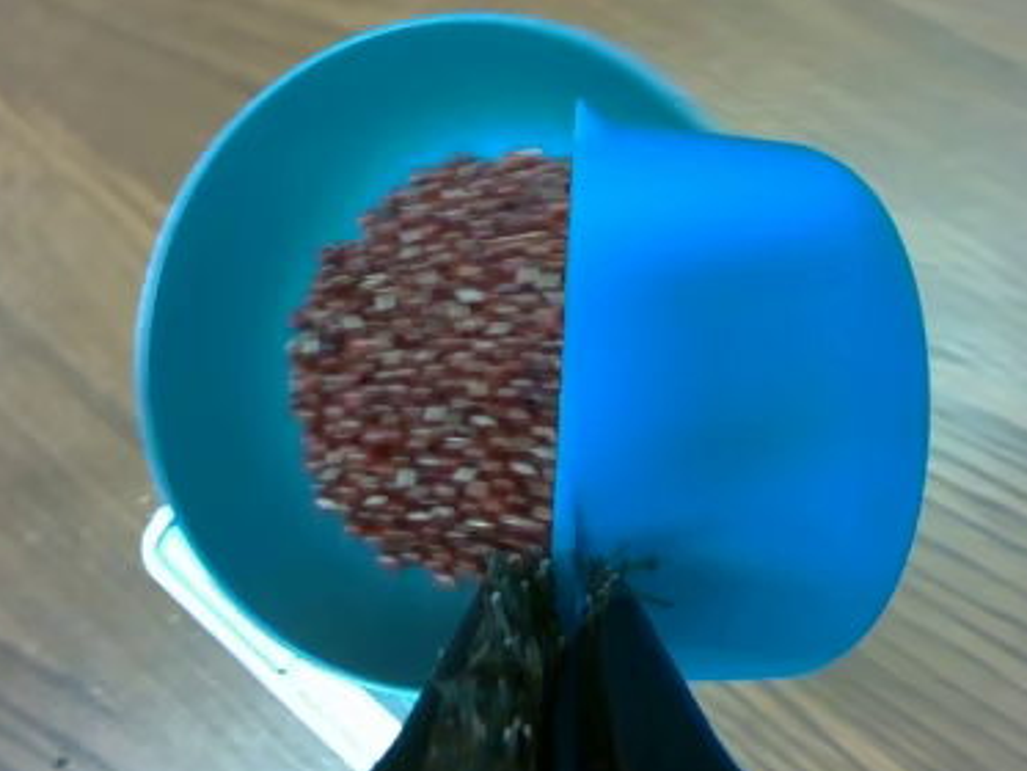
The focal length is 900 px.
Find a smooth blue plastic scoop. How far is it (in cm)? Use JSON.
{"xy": [742, 450], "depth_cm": 10.1}
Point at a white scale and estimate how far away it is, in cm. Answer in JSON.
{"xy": [356, 717], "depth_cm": 30.0}
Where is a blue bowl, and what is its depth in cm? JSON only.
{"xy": [441, 86], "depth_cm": 25.6}
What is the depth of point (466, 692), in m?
0.066
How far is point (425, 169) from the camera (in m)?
0.285
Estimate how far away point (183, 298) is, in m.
0.245
